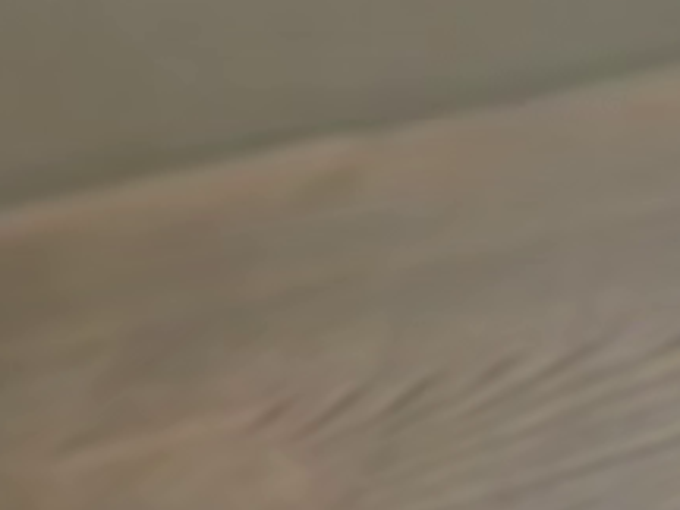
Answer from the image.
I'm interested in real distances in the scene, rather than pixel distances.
The direct distance between the spot at pixel <225, 92> and the spot at pixel <643, 136> works out to 249 mm.
Of the two, the spot at pixel <643, 136> and the spot at pixel <199, 89>, the farther is the spot at pixel <199, 89>.
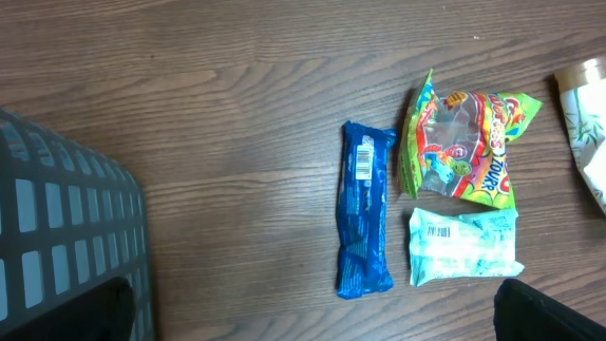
The direct distance between the spot at pixel <382, 70> and the spot at pixel <348, 86> works out to 45 mm.
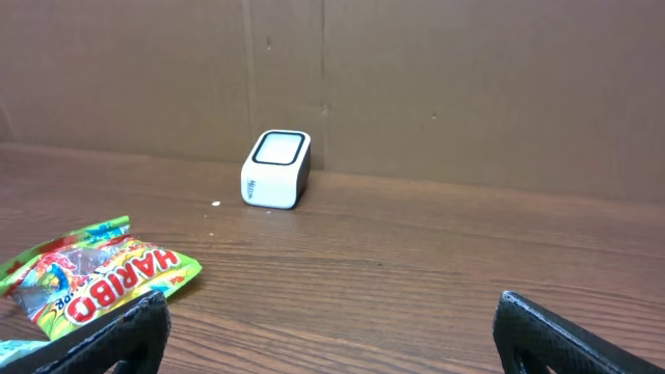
The direct distance between the spot at pixel <186, 52> and the spot at pixel <644, 127> works out to 776 mm.
